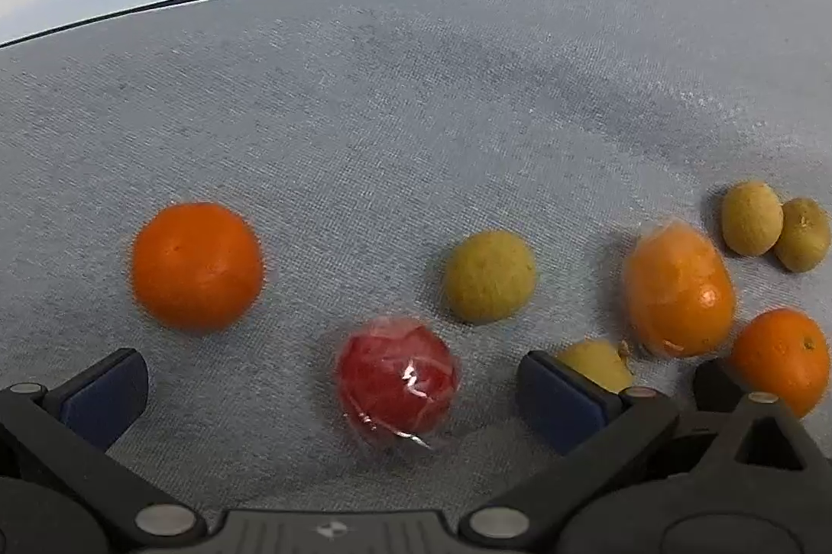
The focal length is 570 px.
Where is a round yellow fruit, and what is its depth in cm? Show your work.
Location: (490, 275)
Endpoints: (442, 277), (537, 277)
Apparent size = 537 − 442 = 95 px
Actual size ≈ 2.7 cm
Depth = focal length × actual size ÷ apparent size = 570 × 2.7 ÷ 95 = 16.2 cm
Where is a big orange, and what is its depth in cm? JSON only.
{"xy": [198, 266], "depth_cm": 14.5}
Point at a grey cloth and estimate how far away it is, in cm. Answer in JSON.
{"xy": [353, 106], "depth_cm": 19.8}
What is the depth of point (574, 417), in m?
0.10
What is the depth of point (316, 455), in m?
0.14
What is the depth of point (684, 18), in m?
0.22
